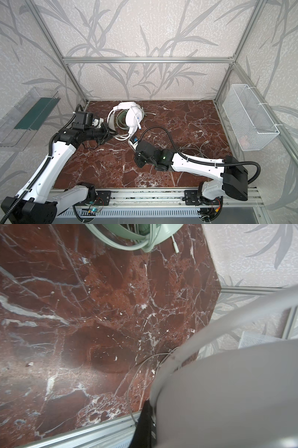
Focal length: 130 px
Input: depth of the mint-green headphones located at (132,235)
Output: 23.7 cm.
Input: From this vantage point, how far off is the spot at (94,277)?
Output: 26.0 cm.
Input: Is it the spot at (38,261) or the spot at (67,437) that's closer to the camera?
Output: The spot at (38,261).
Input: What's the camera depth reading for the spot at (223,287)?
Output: 80.4 cm.
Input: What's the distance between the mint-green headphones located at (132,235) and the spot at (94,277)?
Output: 10.5 cm.
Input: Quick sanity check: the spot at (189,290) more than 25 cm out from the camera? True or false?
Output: True.
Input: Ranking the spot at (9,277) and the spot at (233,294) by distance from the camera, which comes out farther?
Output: The spot at (233,294).
